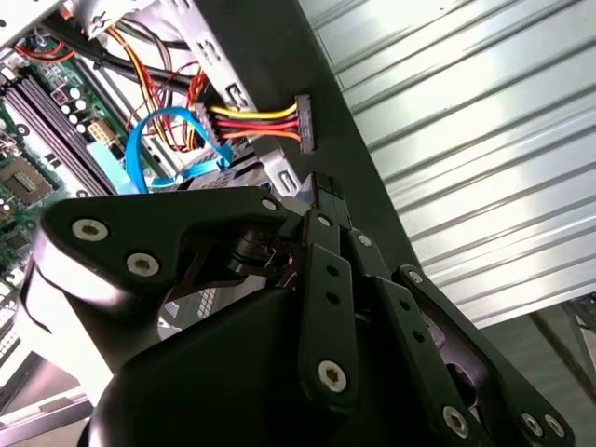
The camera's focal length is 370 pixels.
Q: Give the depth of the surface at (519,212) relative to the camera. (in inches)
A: 15.5
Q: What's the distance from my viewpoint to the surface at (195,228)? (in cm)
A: 9.1
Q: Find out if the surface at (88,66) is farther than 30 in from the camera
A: no
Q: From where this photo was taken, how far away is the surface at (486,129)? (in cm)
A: 34.8
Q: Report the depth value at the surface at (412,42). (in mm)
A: 308
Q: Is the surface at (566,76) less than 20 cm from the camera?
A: no
